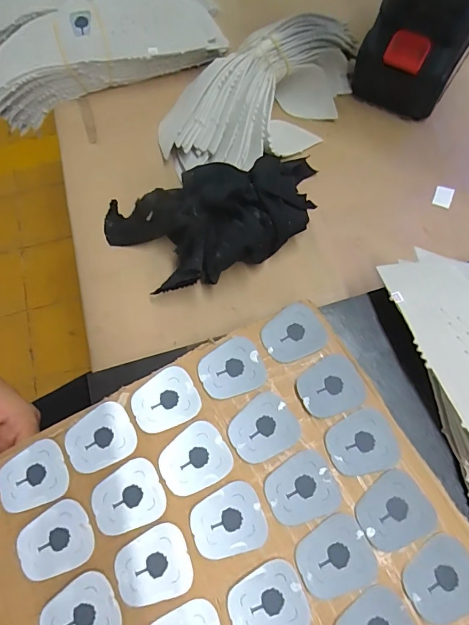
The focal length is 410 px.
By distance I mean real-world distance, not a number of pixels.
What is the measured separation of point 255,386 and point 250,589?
104 millimetres

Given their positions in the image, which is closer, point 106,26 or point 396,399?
point 396,399

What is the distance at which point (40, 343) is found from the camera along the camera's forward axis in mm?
1092

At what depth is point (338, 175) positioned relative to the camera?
1.106ft

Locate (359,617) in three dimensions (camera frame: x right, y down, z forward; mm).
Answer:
(62, 152, 206)

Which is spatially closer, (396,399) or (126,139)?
(396,399)

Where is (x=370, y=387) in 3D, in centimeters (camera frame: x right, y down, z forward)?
(8.2, 4.5, 25.0)

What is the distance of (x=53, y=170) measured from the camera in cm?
128.5

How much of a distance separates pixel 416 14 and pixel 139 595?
0.416 m

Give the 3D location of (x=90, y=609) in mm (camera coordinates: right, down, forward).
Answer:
(-74, 152, 212)

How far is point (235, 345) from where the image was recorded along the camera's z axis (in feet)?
0.847

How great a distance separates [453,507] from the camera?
0.734 ft

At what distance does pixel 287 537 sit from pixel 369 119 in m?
0.338

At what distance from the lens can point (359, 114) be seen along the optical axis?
0.368 m

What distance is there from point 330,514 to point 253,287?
0.156 meters

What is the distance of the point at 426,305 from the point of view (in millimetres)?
245

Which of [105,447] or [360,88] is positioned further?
[360,88]

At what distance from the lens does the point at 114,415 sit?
0.245 m

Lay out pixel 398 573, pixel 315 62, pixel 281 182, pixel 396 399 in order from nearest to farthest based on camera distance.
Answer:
pixel 398 573
pixel 396 399
pixel 281 182
pixel 315 62

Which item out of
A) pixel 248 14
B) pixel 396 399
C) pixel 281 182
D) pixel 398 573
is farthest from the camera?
pixel 248 14

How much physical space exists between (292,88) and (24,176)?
1207 millimetres

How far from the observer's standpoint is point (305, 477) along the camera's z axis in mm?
230

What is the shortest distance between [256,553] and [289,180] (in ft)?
0.808
